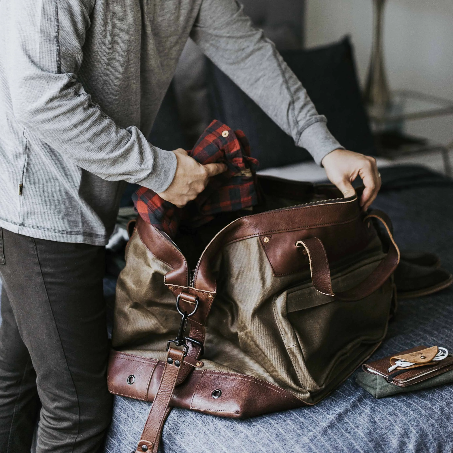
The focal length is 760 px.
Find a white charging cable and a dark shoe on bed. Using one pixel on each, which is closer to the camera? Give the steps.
White charging cable: pixel (406, 364), depth ~ 143.2 cm
Dark shoe on bed: pixel (421, 258), depth ~ 184.7 cm
Compare the depths: 143.2 < 184.7
Closer to the camera: white charging cable
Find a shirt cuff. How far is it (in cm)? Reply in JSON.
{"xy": [160, 170], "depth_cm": 135.8}
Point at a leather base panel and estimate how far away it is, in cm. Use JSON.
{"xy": [198, 388], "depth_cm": 140.1}
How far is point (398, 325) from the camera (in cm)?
166.5
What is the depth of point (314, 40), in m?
3.474
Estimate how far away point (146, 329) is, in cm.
145.8
